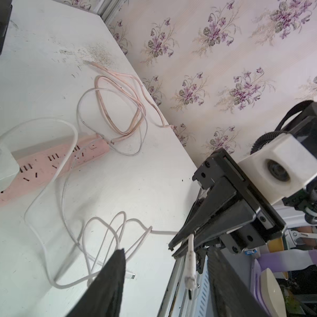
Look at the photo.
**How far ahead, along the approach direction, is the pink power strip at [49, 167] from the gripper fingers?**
The axial distance from the jaws to the pink power strip at [49, 167] is 7.0 inches.

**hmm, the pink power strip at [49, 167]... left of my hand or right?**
Relative to my fingers, the pink power strip at [49, 167] is on my left.

